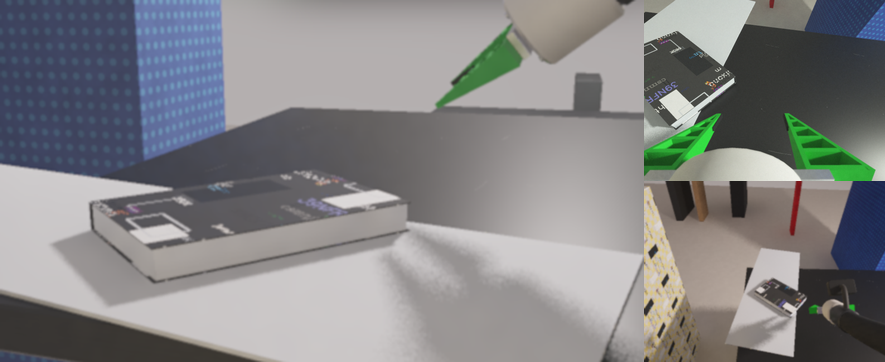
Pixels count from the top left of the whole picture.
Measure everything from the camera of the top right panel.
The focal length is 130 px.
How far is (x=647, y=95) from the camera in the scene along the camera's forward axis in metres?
0.19

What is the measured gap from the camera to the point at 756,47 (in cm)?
31.9

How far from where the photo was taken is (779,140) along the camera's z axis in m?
0.20

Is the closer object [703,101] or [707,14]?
[703,101]

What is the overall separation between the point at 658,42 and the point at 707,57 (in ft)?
0.35

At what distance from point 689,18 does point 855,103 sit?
45.8cm

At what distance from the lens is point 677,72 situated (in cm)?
22.1

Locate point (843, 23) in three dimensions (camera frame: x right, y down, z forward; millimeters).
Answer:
(598, -504, 958)

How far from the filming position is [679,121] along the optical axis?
188 mm

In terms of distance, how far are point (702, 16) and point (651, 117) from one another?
0.974 feet

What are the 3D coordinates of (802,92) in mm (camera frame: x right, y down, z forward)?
(80, 4, 263)

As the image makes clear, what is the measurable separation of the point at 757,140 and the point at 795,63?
19.8cm

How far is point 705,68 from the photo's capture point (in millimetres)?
233

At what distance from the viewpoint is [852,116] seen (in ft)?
0.81

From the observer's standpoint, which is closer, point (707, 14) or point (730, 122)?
point (730, 122)

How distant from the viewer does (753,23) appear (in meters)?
1.60

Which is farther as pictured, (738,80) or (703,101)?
(738,80)
